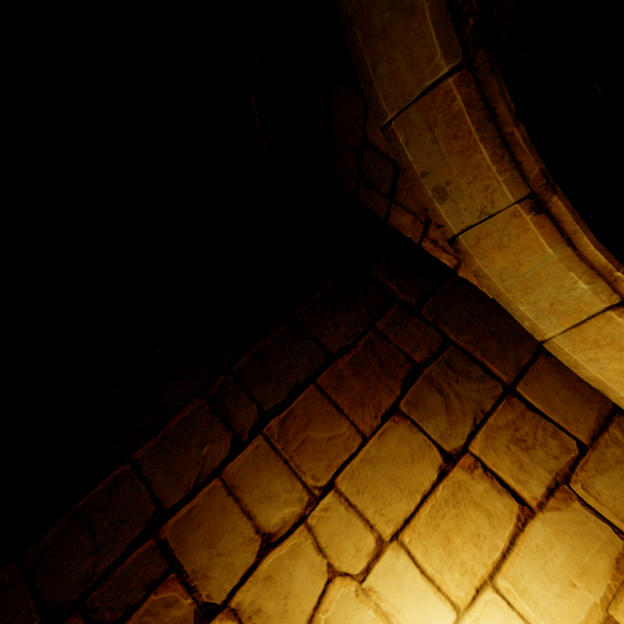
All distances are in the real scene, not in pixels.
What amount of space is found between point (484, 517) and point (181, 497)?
1.42 meters

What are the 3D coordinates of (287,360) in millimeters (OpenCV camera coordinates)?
(-140, 271, 1753)

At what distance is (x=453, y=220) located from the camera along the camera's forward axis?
1537mm

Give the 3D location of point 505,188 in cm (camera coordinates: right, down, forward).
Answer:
(77, -49, 123)

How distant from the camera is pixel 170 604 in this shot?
1.35 m

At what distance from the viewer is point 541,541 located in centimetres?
138

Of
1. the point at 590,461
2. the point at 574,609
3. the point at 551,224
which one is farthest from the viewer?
the point at 590,461

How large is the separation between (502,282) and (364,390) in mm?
891

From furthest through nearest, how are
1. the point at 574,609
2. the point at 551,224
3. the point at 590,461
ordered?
the point at 590,461 → the point at 574,609 → the point at 551,224

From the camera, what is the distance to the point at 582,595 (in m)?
1.30

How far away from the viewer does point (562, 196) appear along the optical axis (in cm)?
109

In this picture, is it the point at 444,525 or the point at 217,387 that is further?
the point at 217,387

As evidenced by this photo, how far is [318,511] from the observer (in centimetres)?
146

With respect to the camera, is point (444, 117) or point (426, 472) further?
point (426, 472)

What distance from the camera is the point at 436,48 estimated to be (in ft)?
3.55

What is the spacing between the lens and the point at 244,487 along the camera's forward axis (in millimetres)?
1518

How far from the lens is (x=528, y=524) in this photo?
4.63 feet

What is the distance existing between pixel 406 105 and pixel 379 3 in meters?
0.34

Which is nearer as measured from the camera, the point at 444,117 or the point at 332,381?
the point at 444,117

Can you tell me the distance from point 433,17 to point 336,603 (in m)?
2.25

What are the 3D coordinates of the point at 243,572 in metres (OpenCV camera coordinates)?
(-0.30, 1.16, 1.38)

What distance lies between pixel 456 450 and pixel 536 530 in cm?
44

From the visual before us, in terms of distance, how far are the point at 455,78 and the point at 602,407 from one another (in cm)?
169
